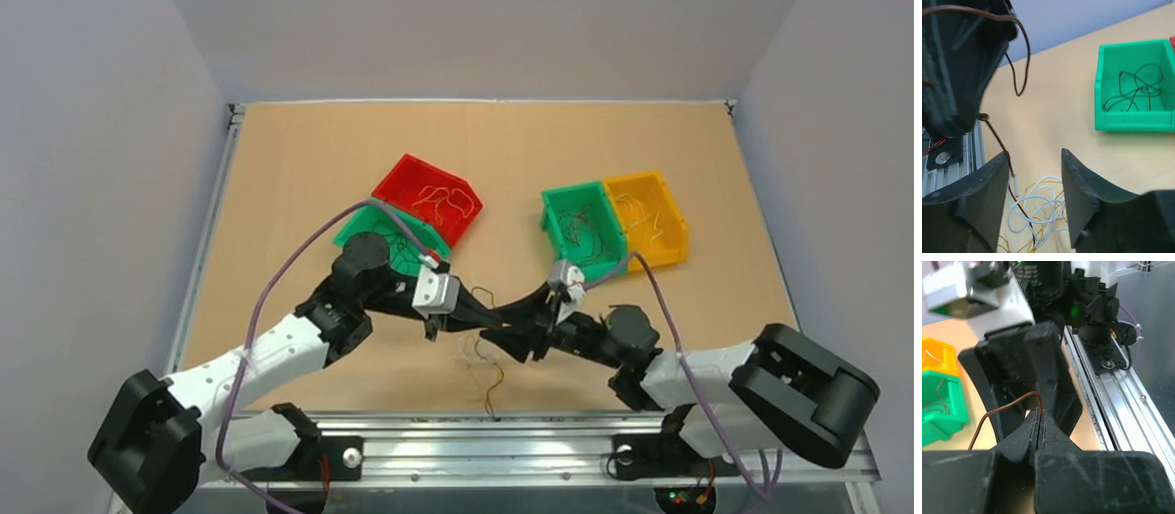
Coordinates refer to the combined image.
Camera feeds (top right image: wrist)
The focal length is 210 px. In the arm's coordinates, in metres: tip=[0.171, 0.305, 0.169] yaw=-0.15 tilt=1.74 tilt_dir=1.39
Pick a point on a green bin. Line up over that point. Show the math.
Green bin: at (1136, 87)
Going straight down, the gripper lands at: (1068, 240)
Gap right in the image ≈ 0.160 m
Gap up in the image ≈ 0.256 m
Image right, in the arm's axes = (cos(yaw), sin(yaw)) = (cos(-0.15), sin(-0.15)) = (0.989, -0.149)
Image up, in the arm's axes = (-sin(yaw), cos(yaw)) = (0.149, 0.989)
Move = gap right × image right + gap up × image up = 0.160 × (0.989, -0.149) + 0.256 × (0.149, 0.989) = (0.196, 0.229) m
New position = tip + move = (0.171, 0.305) + (0.196, 0.229) = (0.367, 0.534) m
Distance to move = √(0.196² + 0.229²) = 0.301 m
Lined up before the move (within 0.02 m)? 0.301 ≥ 0.02, so no
